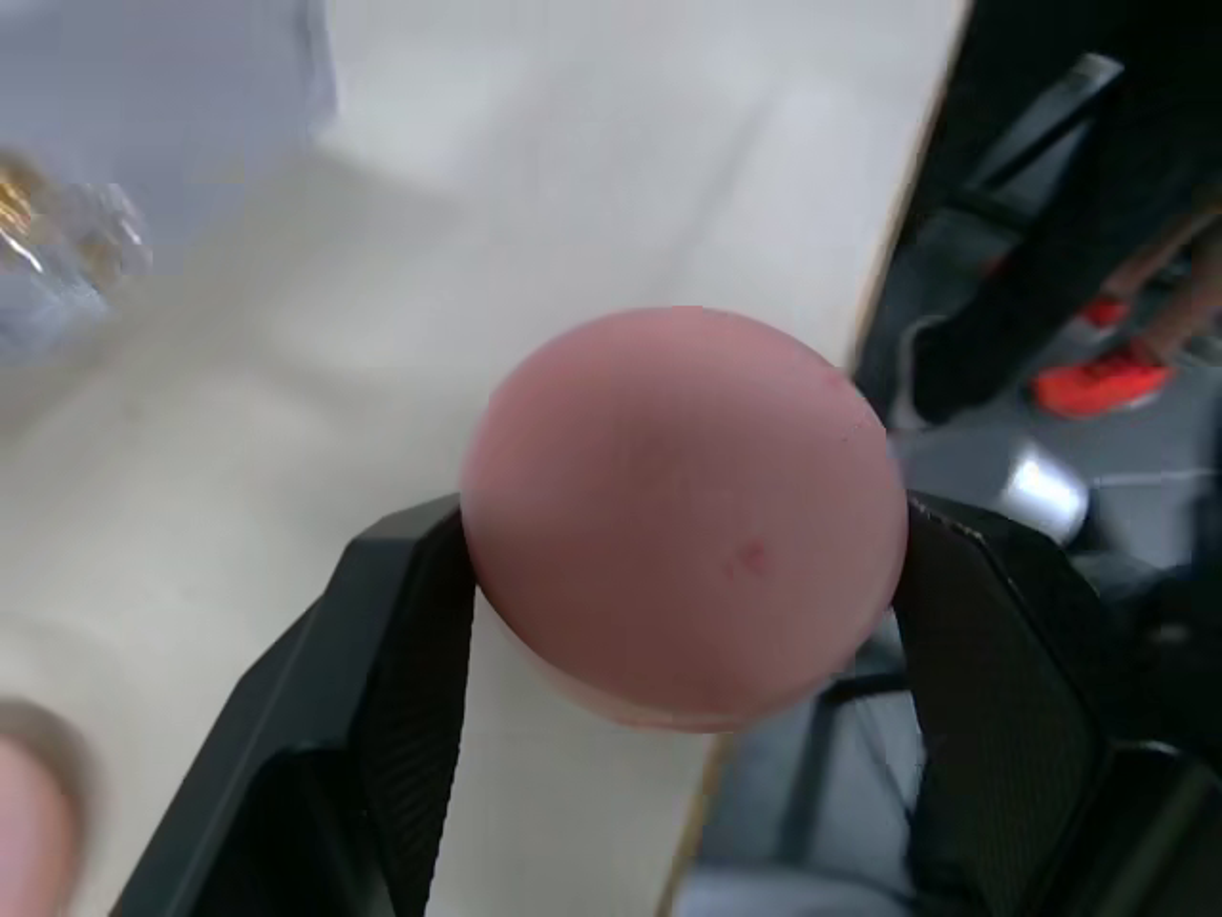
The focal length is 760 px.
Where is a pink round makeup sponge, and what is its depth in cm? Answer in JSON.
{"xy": [684, 507], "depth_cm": 8.0}
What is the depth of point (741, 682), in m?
0.07
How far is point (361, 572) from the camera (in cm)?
7.3
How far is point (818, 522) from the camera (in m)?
0.08
